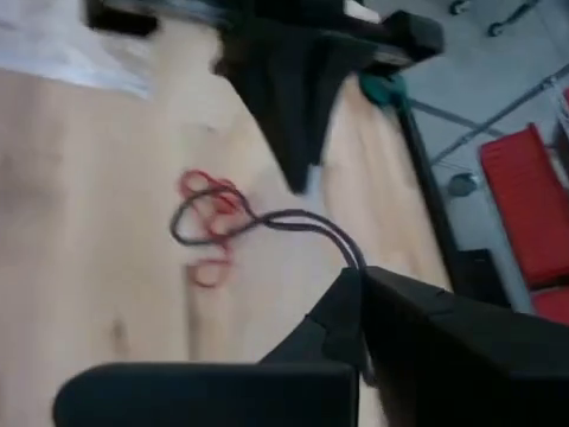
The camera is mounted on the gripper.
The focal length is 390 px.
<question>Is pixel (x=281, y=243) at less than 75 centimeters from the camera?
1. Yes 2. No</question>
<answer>1</answer>
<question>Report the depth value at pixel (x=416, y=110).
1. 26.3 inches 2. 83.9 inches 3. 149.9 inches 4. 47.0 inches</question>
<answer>2</answer>
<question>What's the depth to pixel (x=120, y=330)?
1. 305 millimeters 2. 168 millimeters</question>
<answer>1</answer>
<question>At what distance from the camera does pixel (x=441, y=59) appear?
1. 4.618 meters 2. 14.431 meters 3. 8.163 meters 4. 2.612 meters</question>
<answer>4</answer>
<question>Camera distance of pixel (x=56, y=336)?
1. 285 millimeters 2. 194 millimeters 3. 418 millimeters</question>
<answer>1</answer>
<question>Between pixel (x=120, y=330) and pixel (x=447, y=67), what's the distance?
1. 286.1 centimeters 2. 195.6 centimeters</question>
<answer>1</answer>
